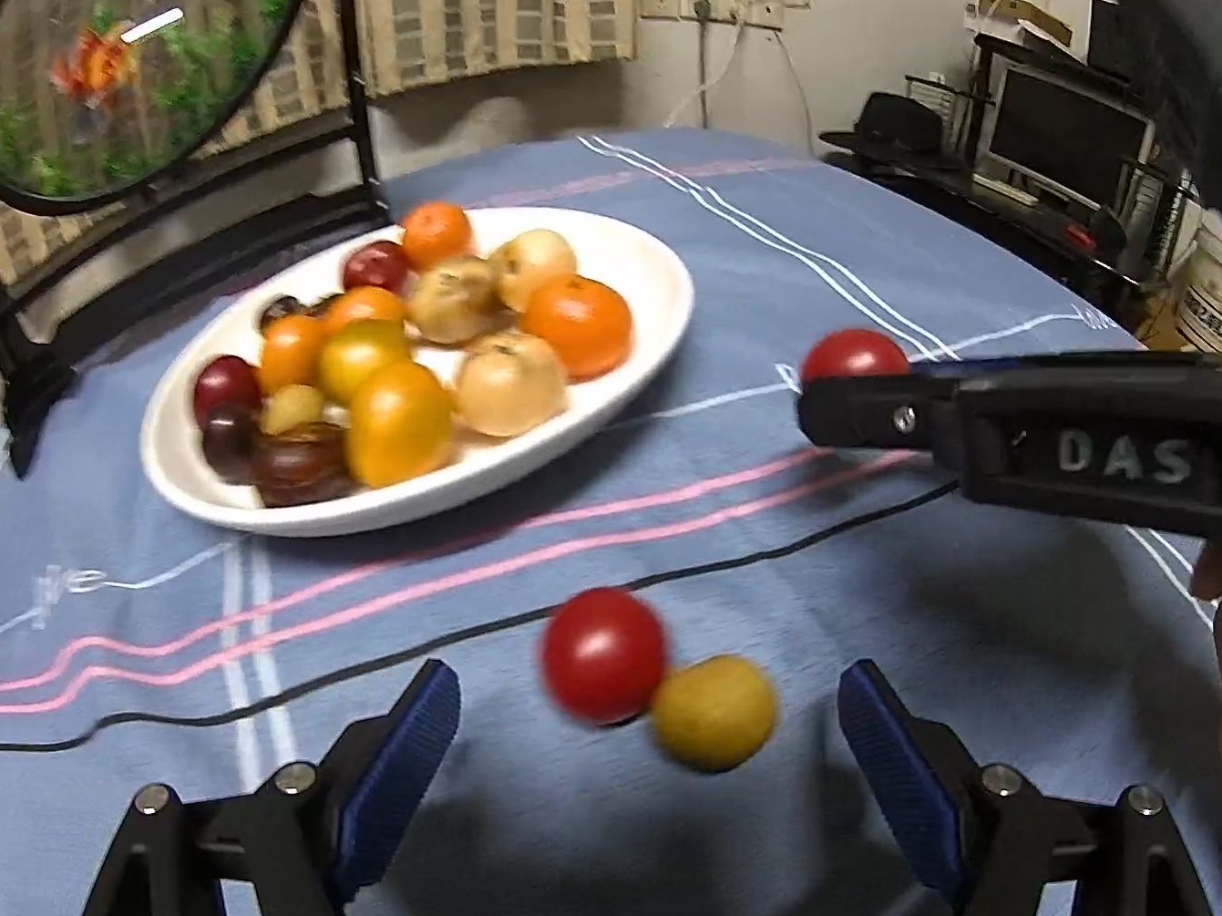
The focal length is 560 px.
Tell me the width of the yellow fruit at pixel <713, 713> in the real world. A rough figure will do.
Maybe 3 cm.
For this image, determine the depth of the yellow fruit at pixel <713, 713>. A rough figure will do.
Somewhere near 12 cm.
